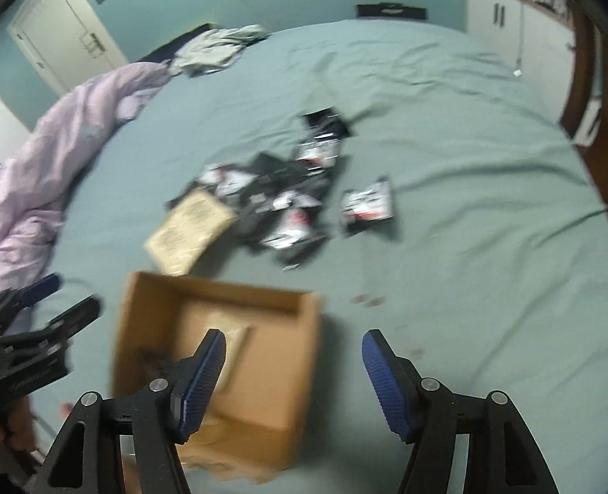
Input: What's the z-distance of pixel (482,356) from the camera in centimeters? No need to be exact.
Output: Approximately 18cm.
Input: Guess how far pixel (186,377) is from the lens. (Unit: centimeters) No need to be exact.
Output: The depth is 7cm.
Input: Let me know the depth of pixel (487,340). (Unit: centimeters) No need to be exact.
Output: Close to 18cm.
